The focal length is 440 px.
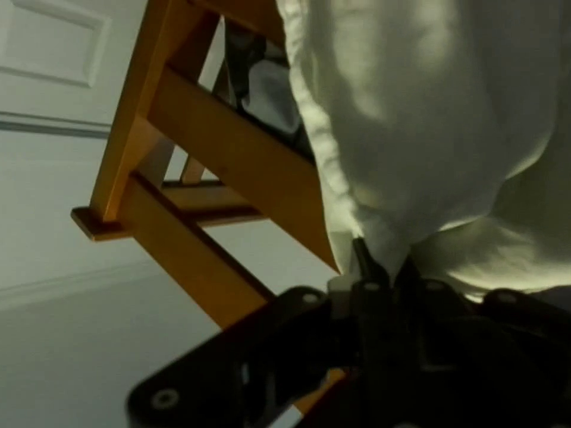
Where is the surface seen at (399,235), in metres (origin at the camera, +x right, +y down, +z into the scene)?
(0.042, 0.008, 0.161)

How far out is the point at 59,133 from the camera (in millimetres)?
1200

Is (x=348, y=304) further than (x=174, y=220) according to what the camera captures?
No

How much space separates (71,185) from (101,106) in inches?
9.83

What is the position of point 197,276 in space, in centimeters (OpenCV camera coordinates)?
(-10.0, 7.1, 49.8)

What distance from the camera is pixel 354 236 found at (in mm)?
165

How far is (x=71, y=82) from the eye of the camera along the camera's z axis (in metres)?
1.152

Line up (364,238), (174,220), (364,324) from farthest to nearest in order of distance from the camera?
(174,220)
(364,238)
(364,324)

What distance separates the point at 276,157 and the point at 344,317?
309mm

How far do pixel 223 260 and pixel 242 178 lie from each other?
3.76 inches

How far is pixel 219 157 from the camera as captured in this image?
0.462m

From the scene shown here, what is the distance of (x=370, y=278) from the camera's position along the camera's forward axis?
0.434 feet

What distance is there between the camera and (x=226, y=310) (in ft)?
1.546

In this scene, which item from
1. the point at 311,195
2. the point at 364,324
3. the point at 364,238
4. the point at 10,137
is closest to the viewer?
the point at 364,324

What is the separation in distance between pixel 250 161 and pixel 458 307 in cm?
34.0

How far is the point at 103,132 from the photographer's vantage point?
1.287 m

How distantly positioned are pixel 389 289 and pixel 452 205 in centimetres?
5.6

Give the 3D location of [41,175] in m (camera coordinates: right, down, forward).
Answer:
(-0.673, -0.106, 1.221)

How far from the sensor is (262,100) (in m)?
0.417

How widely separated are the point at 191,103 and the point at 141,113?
0.084m

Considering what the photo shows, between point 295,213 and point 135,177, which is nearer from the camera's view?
point 295,213

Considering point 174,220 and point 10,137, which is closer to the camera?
point 174,220

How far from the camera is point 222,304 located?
1.561 feet
